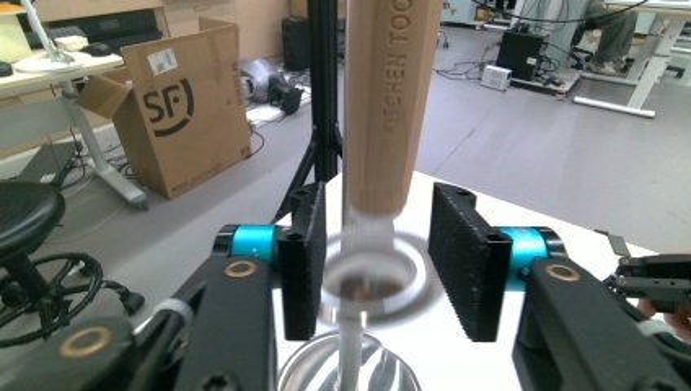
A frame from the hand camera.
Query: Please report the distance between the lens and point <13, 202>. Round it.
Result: Along the camera's viewing axis, point <13, 202> is 88 centimeters out.
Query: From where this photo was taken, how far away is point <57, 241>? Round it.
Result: The distance between the lens and point <57, 241> is 137 centimeters.
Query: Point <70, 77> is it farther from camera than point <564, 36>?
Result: nope
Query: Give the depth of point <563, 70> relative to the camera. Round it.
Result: The estimated depth of point <563, 70> from the camera is 315 centimeters.
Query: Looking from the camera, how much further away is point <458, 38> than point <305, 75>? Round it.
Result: Point <458, 38> is farther from the camera than point <305, 75> by 133 centimeters.
